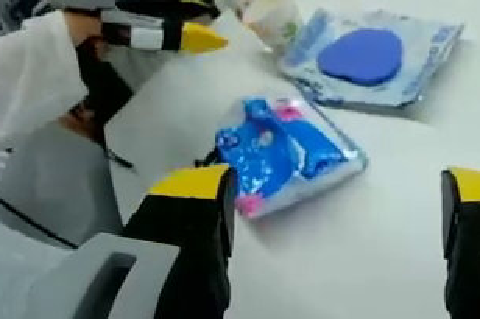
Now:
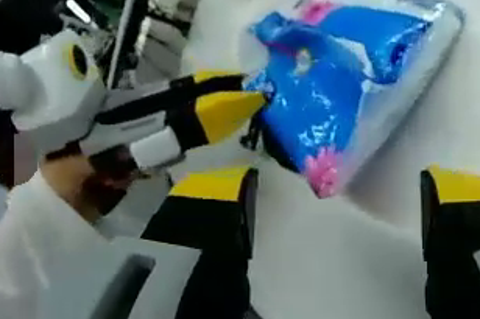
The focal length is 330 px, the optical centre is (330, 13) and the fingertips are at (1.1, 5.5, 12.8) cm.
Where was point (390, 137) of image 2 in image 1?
[293, 204]
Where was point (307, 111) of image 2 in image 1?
[254, 168]
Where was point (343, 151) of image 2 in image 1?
[266, 199]
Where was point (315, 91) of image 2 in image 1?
[265, 160]
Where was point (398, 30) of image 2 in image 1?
[326, 152]
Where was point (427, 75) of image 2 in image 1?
[330, 184]
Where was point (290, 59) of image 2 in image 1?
[257, 132]
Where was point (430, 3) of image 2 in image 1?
[353, 148]
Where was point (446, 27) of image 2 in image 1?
[352, 165]
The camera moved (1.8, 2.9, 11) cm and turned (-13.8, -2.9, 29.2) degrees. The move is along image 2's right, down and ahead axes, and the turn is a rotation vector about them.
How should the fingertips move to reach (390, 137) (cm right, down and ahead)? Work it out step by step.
Same point in image 1: (293, 204)
Lens distortion: too large to triangulate
Depth ≈ 16.2 cm
Right of the camera ≈ 3.1 cm
Down from the camera ≈ 6.5 cm
Offset = (right, down, depth) − fingertips = (3.1, 6.5, 16.2) − (1.1, 5.5, 12.8) = (2.0, 1.0, 3.4) cm
Between the fingers? no
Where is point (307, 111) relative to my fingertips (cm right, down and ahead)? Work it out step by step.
Same point in image 1: (254, 168)
Lens distortion: too large to triangulate
Depth ≈ 17.2 cm
Right of the camera ≈ -1.2 cm
Down from the camera ≈ 5.3 cm
Offset = (right, down, depth) − fingertips = (-1.2, 5.3, 17.2) − (1.1, 5.5, 12.8) = (-2.3, -0.2, 4.4) cm
Between the fingers? no
